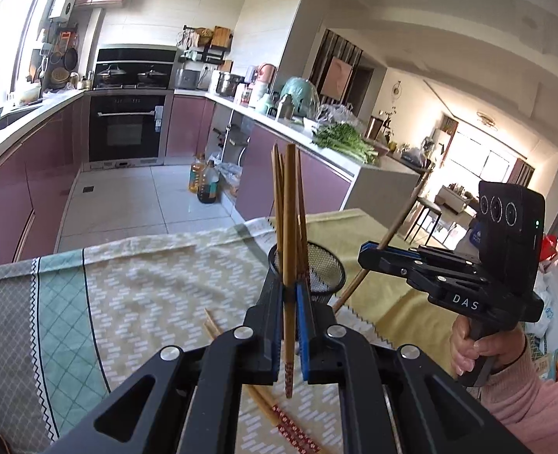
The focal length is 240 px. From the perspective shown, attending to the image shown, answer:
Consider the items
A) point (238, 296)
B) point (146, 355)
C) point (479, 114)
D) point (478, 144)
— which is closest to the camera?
point (146, 355)

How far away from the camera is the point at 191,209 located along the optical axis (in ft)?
5.652

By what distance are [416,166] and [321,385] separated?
8.029 feet

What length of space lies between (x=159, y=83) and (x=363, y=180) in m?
2.134

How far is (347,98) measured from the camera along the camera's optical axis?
3.723m

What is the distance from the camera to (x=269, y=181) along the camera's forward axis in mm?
1290

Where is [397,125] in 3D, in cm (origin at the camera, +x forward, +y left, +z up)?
(449.4, -260.7, 224.6)

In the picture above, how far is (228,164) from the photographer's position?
5.759 ft

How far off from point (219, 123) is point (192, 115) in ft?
1.456

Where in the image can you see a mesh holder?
(324, 272)

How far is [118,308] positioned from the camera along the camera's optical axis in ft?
0.739

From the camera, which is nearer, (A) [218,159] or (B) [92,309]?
(B) [92,309]

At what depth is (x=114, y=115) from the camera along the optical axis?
5.194 ft

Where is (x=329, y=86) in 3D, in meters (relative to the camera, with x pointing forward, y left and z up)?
(3.316, -0.794, 2.261)

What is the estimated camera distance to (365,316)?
0.329 metres

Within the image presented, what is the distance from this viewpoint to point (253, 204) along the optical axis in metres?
1.480

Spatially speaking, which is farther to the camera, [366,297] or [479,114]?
[479,114]

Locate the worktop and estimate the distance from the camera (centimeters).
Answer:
(130, 284), 26.0 centimeters

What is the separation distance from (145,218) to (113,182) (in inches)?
25.21
